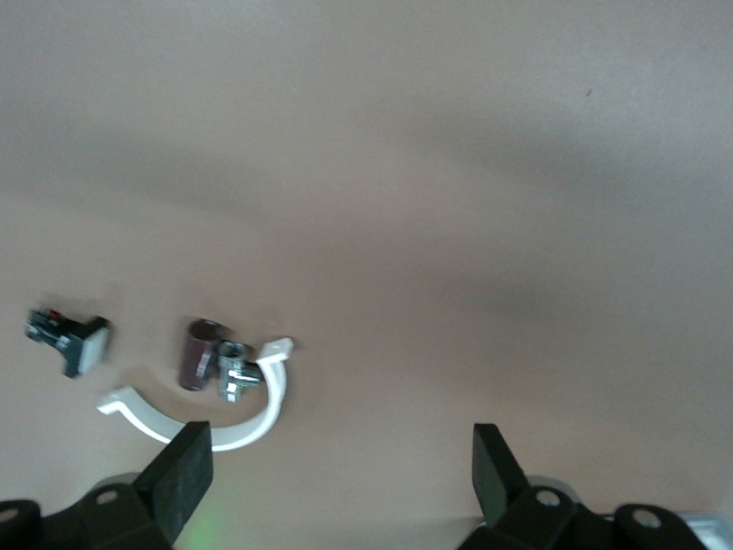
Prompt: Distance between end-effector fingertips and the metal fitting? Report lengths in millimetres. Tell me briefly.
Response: I'd put it at 262 millimetres.

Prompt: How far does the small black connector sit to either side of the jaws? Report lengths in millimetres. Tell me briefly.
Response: About 252 millimetres left.

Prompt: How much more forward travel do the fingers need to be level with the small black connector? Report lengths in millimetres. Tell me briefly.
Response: It's 217 millimetres.

